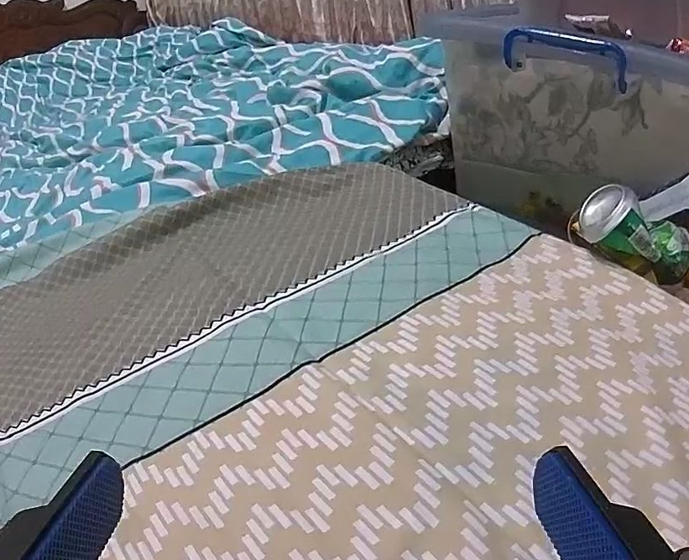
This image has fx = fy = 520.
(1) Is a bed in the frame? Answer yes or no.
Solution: yes
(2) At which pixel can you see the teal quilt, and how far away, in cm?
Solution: (144, 122), 101.3 centimeters
